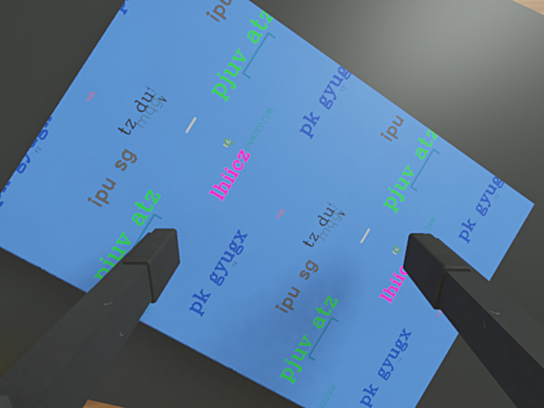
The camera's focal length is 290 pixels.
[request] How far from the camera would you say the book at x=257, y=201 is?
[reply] 0.126 m
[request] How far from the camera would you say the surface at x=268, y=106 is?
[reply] 0.125 m
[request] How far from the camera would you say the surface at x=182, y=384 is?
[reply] 0.146 m
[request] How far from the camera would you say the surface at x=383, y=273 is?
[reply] 0.134 m
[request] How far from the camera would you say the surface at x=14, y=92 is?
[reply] 0.131 m
